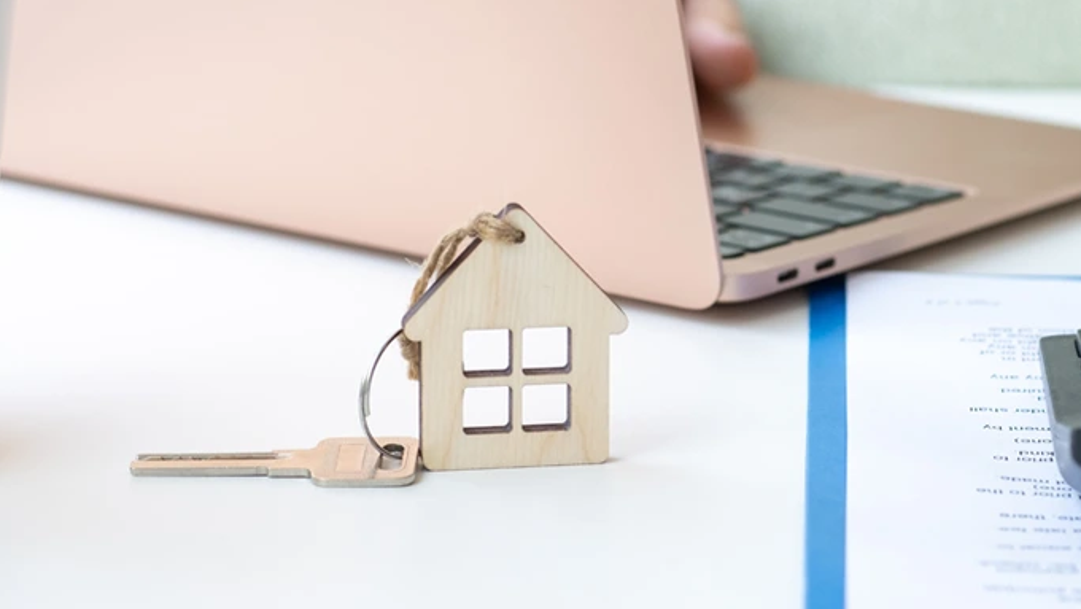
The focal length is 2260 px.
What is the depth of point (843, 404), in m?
0.612
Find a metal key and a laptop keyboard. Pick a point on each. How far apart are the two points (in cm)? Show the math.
Metal key: pixel (299, 461), depth ≈ 56.6 cm
Laptop keyboard: pixel (798, 201), depth ≈ 73.8 cm
Difference in the image plane ≈ 13.8 cm
Depth difference = 73.8 - 56.6 = 17.2 cm
Distance = sqrt(difference in the image plane^2 + depth difference^2) = sqrt(13.8^2 + 17.2^2) = 22.1 cm
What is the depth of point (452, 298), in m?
0.554
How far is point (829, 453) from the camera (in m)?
0.581
